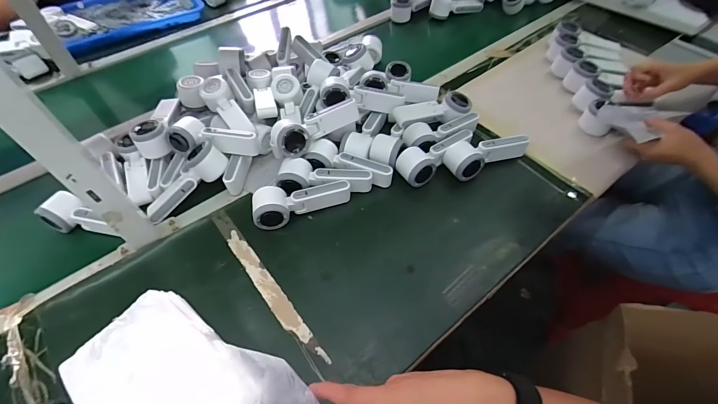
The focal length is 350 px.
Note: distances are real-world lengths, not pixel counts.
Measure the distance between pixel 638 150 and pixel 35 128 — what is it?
92.0cm

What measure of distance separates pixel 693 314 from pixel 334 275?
0.667 m

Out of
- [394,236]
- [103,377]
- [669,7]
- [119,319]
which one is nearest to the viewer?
[103,377]

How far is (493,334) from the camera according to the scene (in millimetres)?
1265

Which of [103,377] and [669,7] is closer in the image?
[103,377]

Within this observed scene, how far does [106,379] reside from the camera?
418mm

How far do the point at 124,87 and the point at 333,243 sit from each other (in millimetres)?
1030

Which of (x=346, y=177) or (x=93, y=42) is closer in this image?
(x=346, y=177)

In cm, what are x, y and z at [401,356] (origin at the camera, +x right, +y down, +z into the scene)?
(5.7, 20.6, 46.3)

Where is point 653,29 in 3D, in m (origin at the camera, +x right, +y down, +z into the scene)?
(0.761, -0.446, 0.900)

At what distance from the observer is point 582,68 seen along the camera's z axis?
761mm

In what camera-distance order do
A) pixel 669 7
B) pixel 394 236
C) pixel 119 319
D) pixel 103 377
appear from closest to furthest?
pixel 103 377 → pixel 119 319 → pixel 394 236 → pixel 669 7

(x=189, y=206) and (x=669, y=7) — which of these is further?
(x=669, y=7)

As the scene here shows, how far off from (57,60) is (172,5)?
43.3 cm

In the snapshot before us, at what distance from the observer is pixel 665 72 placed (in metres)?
0.669

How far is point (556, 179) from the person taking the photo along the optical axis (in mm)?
623

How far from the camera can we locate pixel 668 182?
2.371ft

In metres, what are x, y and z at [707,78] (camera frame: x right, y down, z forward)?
(0.652, -0.231, 0.650)

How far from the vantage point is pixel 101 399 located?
40.4 cm

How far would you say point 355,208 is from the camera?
0.620 m

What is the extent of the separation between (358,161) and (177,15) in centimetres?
86.6

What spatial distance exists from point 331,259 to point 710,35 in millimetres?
1134

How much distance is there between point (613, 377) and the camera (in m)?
0.576
